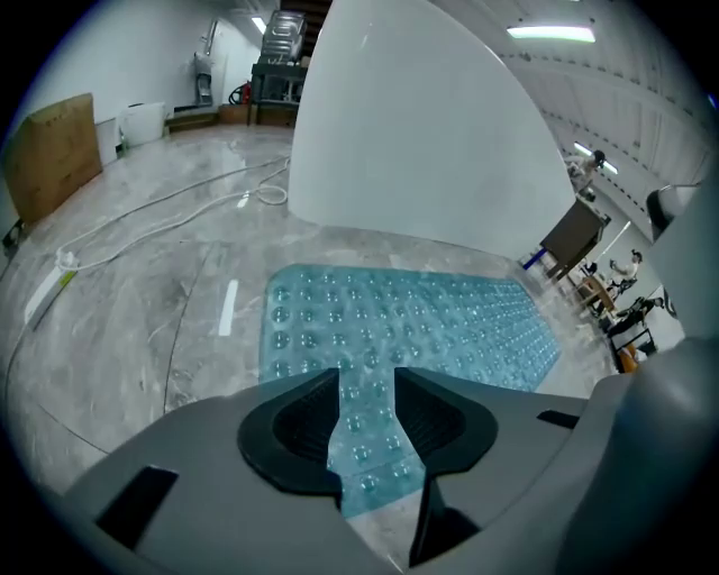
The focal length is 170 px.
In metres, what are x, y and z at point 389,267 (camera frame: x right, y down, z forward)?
(0.057, -0.046, 0.405)

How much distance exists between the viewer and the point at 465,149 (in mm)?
330

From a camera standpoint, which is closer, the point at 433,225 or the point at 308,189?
the point at 308,189

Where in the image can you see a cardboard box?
[51, 152]

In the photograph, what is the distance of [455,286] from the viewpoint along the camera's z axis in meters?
0.44

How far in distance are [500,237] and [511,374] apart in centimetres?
64.0

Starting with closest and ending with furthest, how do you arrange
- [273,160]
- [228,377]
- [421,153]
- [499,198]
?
[228,377] < [421,153] < [499,198] < [273,160]

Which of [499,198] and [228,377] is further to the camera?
[499,198]

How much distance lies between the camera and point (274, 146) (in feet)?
2.83

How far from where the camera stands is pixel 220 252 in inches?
10.85

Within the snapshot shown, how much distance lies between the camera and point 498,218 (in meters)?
0.56

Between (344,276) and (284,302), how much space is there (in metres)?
0.13

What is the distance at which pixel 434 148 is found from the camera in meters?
0.32

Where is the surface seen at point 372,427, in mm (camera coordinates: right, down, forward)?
(9, 188, 189)

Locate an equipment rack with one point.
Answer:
(282,55)

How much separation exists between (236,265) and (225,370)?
188 mm

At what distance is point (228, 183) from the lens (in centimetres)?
43.3

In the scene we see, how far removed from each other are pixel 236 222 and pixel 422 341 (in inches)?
19.23

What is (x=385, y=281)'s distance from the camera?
0.37m
